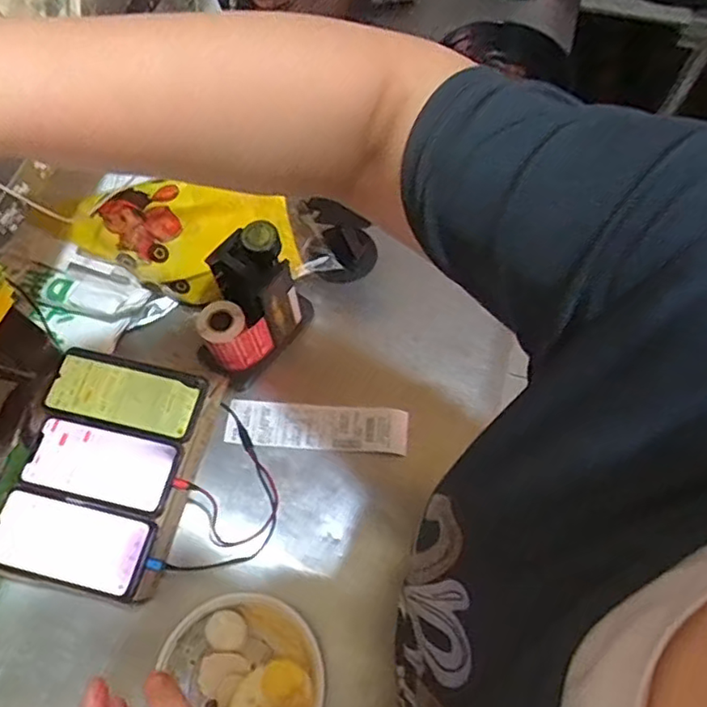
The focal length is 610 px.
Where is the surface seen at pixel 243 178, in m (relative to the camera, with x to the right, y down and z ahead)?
(-0.054, -0.087, 0.301)

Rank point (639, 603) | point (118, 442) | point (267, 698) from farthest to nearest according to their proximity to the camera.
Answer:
point (118, 442)
point (267, 698)
point (639, 603)

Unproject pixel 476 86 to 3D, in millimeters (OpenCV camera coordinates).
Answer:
(56, -121, 276)

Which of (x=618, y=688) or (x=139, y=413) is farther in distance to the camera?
(x=139, y=413)

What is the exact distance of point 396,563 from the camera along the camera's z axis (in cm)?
67.9

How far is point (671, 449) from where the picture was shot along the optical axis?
247mm

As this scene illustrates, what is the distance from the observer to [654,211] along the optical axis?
0.25m

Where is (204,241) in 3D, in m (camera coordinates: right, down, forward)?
(-0.175, -0.132, 0.716)

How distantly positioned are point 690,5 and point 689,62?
178 mm

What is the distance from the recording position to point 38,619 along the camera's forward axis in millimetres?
641

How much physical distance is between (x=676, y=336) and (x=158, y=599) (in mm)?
612

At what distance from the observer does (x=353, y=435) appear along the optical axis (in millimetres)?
713

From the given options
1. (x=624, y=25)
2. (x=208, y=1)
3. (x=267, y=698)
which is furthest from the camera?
(x=624, y=25)

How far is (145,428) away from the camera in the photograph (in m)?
0.63

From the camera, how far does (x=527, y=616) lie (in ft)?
0.99

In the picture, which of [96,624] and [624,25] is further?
[624,25]

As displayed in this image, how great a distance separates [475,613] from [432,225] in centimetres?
21.0

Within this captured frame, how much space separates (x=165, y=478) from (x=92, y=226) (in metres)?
0.32

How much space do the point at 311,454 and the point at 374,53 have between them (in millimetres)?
501

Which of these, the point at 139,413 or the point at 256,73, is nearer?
the point at 256,73

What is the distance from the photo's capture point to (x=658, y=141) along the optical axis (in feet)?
0.81

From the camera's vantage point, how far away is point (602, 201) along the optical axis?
0.26 m

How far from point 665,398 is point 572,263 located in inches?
2.83
